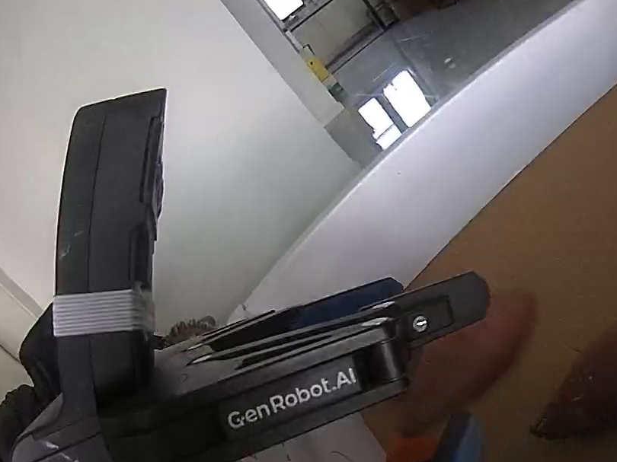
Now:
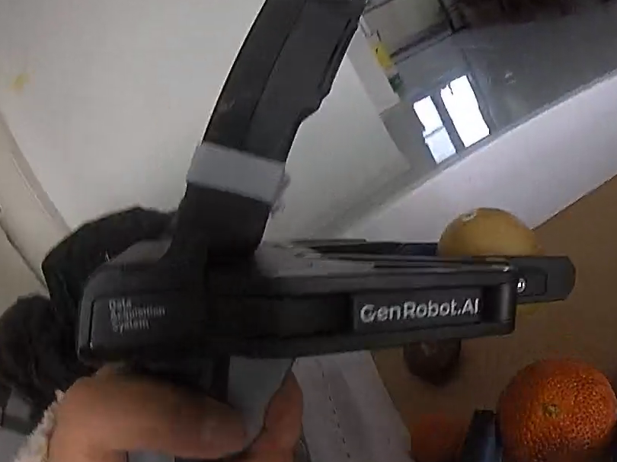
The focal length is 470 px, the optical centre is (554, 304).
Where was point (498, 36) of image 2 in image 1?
[430, 25]
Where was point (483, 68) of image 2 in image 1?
[421, 58]
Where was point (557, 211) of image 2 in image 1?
[501, 188]
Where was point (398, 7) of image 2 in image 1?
[325, 17]
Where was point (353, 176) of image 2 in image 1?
[309, 193]
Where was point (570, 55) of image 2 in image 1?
[504, 28]
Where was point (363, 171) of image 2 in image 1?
[319, 186]
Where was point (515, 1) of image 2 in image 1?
out of view
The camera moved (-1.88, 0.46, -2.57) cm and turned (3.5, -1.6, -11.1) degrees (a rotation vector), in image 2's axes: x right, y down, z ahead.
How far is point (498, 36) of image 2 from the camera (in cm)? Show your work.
Same point in image 1: (430, 25)
Lens distortion: too large to triangulate
Estimated depth: about 354.3 cm
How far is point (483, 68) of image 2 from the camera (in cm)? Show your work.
Same point in image 1: (421, 58)
Lens distortion: too large to triangulate
Estimated depth: about 294.3 cm
